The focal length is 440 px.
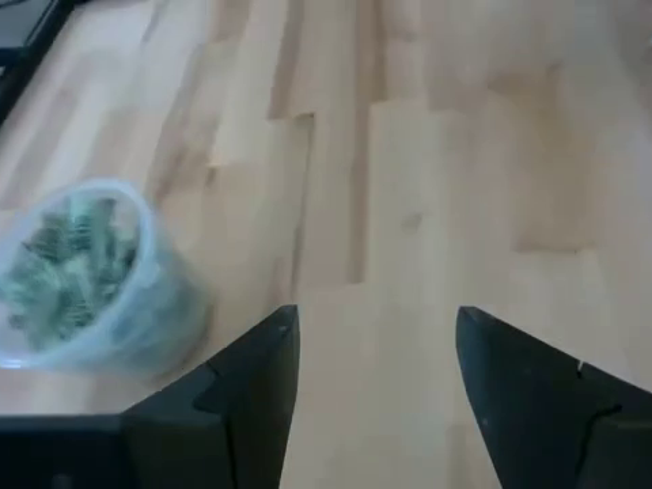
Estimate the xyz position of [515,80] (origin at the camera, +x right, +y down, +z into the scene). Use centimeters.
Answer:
(13.7, -11.9, 31.4)

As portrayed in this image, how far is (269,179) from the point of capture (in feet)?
1.082

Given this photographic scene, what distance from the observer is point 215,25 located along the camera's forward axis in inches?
18.33

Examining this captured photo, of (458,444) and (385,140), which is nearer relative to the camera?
(458,444)

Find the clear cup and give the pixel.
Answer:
[72, 277]

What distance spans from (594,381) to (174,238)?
0.989 feet

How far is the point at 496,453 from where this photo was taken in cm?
8.4

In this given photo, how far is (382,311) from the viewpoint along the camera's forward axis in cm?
25.2

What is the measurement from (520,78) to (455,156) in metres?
0.084

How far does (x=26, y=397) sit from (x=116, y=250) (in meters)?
0.136

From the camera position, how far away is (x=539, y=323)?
0.736 ft

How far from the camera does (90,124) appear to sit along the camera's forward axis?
1.419ft

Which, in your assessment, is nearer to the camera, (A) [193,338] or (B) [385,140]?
(A) [193,338]

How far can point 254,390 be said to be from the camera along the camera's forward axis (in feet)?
0.223

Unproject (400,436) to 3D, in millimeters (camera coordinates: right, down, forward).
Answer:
(37, 95, 216)

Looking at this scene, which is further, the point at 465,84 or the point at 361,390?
the point at 465,84

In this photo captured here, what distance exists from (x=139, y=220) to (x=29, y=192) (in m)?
0.234

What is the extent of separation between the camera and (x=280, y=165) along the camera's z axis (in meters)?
0.334
